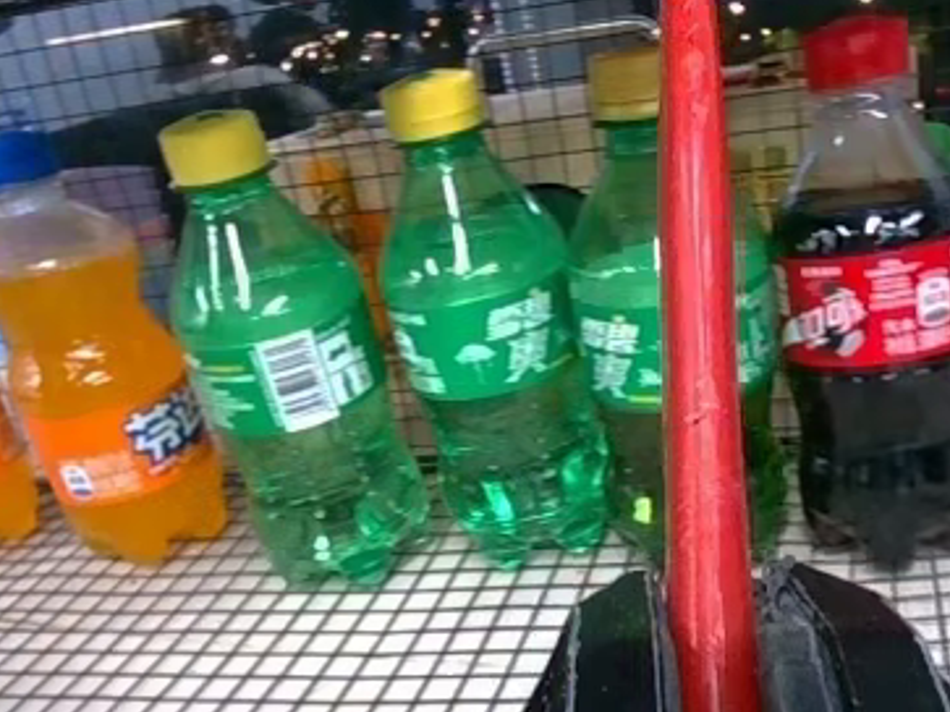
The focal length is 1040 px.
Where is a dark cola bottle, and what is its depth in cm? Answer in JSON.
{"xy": [880, 231], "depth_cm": 29.1}
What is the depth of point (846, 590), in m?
0.09
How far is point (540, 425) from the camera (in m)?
0.35
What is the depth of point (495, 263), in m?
0.33
